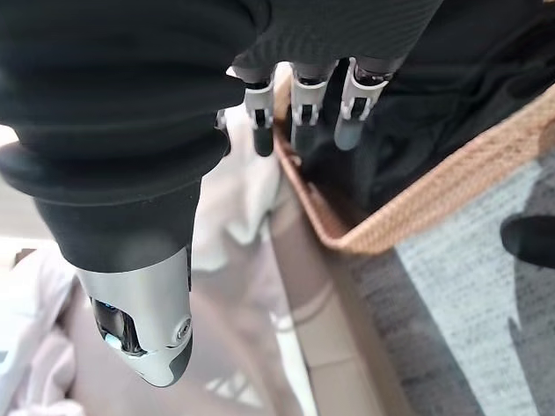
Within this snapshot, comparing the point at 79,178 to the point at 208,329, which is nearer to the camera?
the point at 79,178

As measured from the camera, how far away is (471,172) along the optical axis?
300 mm

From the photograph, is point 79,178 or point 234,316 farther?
point 234,316

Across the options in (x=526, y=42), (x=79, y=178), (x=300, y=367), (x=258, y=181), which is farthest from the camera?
(x=258, y=181)

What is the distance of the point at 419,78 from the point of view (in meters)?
0.292

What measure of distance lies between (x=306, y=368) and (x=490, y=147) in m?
0.304

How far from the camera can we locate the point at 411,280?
48.8 cm

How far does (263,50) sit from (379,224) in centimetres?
26.8

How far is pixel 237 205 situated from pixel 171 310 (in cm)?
33.6

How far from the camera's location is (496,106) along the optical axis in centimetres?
26.0

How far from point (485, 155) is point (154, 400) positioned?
41.8 centimetres

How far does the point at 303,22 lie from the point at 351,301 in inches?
13.43

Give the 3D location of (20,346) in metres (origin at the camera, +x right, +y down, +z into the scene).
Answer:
(-0.277, 0.149, 0.276)

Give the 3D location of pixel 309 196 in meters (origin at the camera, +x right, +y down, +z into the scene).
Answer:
(0.044, -0.016, 0.383)

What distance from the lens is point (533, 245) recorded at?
1.308ft

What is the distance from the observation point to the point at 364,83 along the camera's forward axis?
0.447 ft

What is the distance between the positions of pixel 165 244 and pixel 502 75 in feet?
1.081

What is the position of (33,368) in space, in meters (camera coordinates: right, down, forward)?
(-0.254, 0.167, 0.266)

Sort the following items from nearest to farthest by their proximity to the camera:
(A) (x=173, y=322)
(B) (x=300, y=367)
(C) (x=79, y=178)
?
(C) (x=79, y=178) < (A) (x=173, y=322) < (B) (x=300, y=367)

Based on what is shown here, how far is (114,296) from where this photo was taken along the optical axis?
0.199ft

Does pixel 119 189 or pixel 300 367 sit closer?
pixel 119 189

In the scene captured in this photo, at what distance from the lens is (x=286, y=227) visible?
410 mm

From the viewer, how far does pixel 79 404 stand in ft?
0.895
